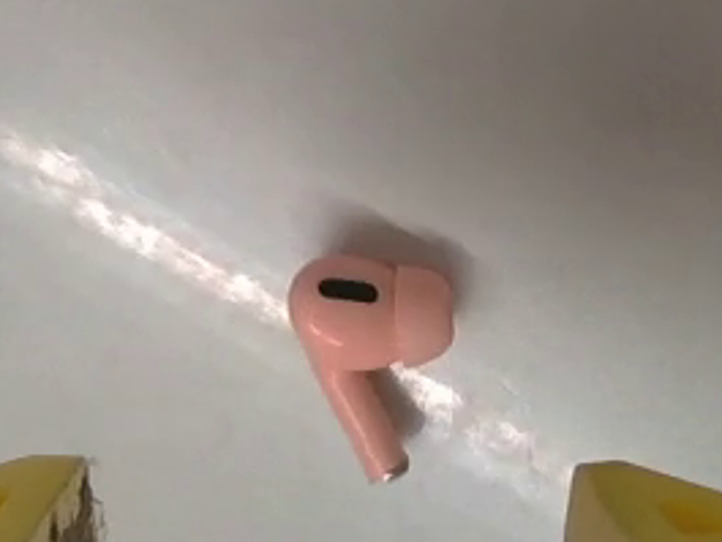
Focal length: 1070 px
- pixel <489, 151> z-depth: 0.145 meters
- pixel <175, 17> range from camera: 0.148 meters
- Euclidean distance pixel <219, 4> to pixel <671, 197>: 0.066 meters
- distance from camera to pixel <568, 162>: 0.143 meters
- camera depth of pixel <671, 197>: 0.142 meters
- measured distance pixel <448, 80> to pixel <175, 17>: 0.040 meters
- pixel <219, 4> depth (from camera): 0.146 meters
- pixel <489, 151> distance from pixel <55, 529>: 0.081 meters
